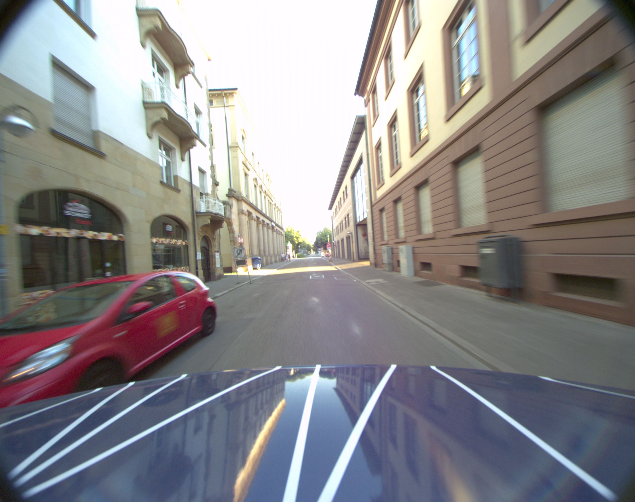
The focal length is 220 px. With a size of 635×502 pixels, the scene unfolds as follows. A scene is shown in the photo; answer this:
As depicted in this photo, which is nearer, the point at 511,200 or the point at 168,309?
the point at 168,309

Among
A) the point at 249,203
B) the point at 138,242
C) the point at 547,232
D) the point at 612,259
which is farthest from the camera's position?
the point at 249,203

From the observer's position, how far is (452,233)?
730 centimetres

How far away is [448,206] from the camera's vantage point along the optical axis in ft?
24.3

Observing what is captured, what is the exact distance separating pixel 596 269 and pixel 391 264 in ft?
31.0

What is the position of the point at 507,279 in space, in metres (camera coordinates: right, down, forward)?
(4.10, 0.57, 4.85)

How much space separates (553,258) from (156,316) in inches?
279

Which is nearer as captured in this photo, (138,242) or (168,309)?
(168,309)

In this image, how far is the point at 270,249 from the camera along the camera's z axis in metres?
35.0

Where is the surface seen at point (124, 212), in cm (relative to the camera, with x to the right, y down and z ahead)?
(-697, -148, 797)

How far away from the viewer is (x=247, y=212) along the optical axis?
2263 centimetres

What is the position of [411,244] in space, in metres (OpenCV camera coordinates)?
(4.40, -0.42, 10.56)

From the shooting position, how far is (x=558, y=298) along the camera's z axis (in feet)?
14.2

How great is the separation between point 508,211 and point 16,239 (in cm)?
1146

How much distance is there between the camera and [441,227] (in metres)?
7.98

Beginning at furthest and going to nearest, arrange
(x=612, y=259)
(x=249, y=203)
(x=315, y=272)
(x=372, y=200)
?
(x=249, y=203) > (x=315, y=272) > (x=372, y=200) > (x=612, y=259)

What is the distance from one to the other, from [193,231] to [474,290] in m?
13.0

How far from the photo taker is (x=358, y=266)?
19.8m

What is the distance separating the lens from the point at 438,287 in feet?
26.2

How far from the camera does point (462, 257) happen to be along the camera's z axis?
22.8 feet

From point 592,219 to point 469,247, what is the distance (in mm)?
3008

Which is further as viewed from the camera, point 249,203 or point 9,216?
point 249,203

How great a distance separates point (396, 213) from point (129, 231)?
12.2 m
